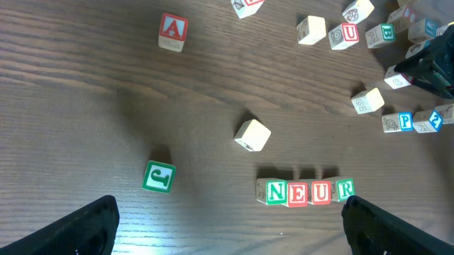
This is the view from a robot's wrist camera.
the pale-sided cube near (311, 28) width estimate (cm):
4.2
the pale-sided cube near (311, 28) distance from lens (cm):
33.4
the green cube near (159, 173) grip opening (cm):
2.9
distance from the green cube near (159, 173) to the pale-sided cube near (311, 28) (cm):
28.7
